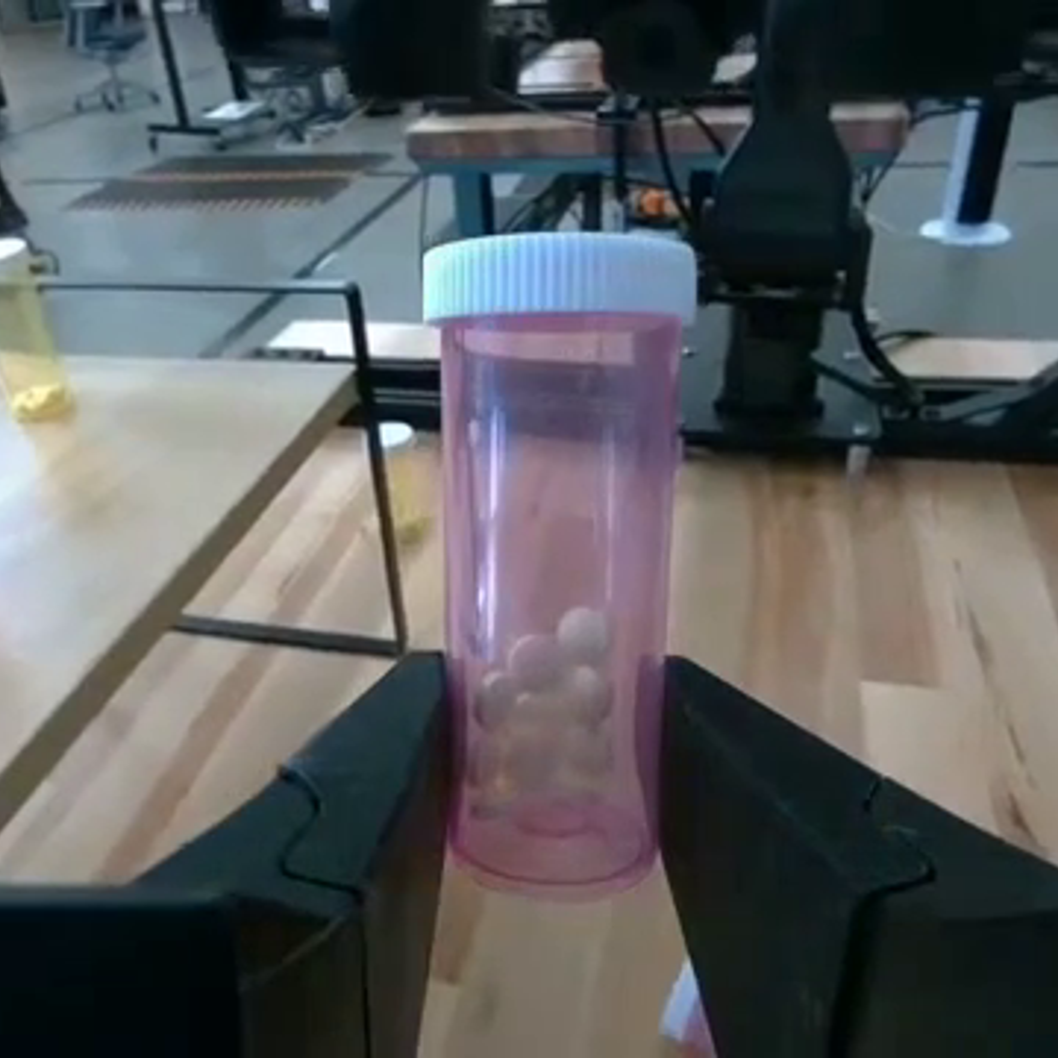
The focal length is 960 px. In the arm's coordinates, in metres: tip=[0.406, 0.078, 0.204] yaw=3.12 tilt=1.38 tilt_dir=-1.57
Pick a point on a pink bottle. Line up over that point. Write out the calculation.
Pink bottle: at (559, 307)
Spot straight below the gripper: (564, 702)
Gap right in the image ~ 0.002 m
Gap up in the image ~ 0.001 m
Image right, in the arm's axes = (cos(yaw), sin(yaw)) = (cos(3.12), sin(3.12)) = (-1.000, 0.022)
Image up, in the arm's axes = (-sin(yaw), cos(yaw)) = (-0.022, -1.000)
Move = gap right * image right + gap up * image up = 0.002 * (-1.000, 0.022) + 0.001 * (-0.022, -1.000) = (-0.002, -0.001) m
New position = tip + move = (0.406, 0.078) + (-0.002, -0.001) = (0.404, 0.077) m
Distance to move = sqrt((-0.002)**2 + (-0.001)**2) = 0.002 m
Lined up before moving (within 0.02 m)? 0.002 < 0.02, so yes
